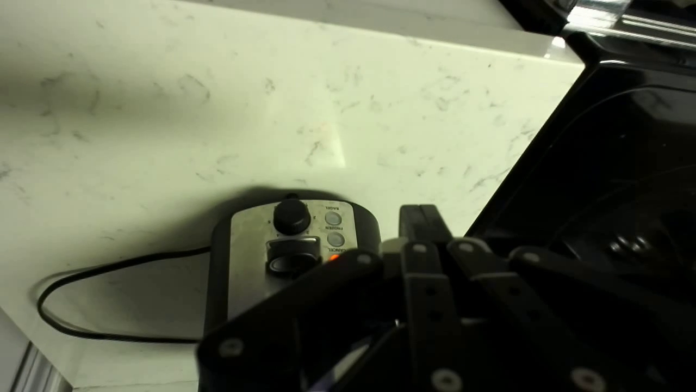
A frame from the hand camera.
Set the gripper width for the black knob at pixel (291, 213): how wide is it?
2.8 centimeters, roughly.

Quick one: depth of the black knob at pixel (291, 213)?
30.9 centimeters, roughly.

